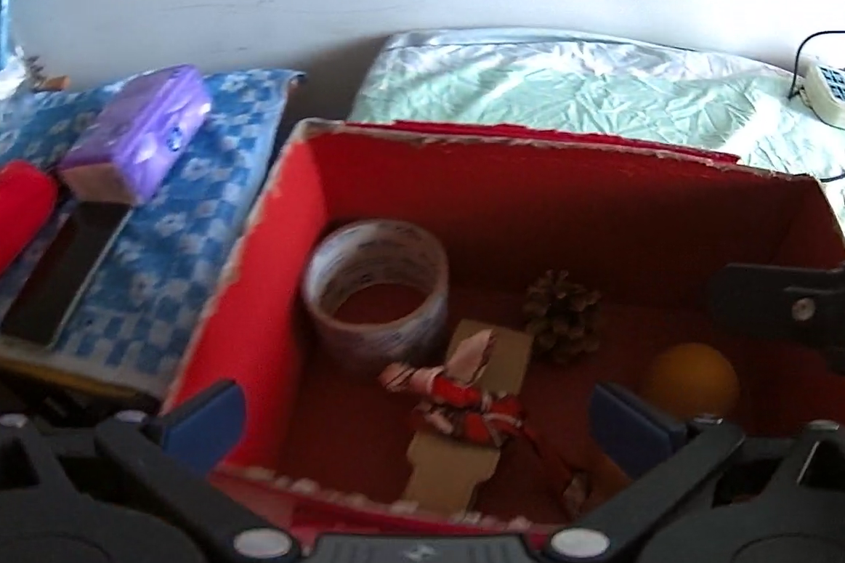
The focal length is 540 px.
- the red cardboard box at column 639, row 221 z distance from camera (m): 0.293
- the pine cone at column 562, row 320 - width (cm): 4.5
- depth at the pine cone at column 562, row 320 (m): 0.307
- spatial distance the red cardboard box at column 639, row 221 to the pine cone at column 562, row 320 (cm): 7.3
